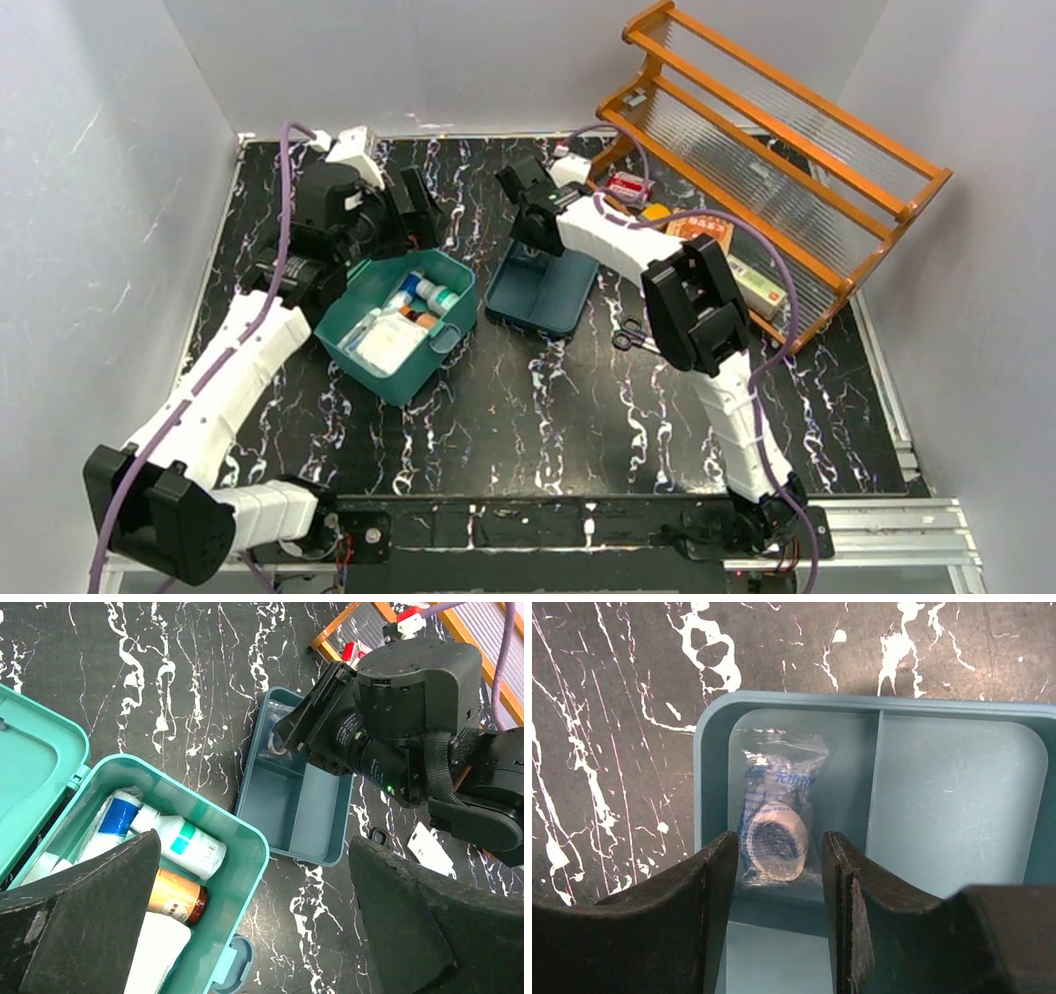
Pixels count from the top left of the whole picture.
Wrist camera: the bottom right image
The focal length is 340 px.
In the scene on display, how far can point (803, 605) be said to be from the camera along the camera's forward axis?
0.505 feet

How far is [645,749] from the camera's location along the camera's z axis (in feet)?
0.608

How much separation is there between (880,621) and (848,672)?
25mm

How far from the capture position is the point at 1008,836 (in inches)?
6.00

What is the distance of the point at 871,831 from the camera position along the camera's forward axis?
0.539 feet

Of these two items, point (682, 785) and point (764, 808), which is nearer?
point (764, 808)

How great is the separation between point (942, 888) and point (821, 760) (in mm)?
86

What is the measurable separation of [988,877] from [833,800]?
81 millimetres

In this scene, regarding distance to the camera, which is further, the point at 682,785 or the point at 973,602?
the point at 682,785

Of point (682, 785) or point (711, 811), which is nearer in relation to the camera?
point (711, 811)

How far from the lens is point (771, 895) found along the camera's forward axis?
183 millimetres

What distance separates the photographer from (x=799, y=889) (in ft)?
0.583

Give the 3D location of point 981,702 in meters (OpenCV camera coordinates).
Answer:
(0.067, -0.034, 0.121)

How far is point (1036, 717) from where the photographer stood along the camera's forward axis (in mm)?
120

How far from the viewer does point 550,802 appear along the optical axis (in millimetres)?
206

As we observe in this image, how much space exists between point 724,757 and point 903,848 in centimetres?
9.8

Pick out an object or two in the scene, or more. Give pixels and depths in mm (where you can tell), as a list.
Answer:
- clear packet (778,813)
- dark divided tray (954,797): 154 mm

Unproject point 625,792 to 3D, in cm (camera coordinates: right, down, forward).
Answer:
(-9.5, -0.3, 19.3)
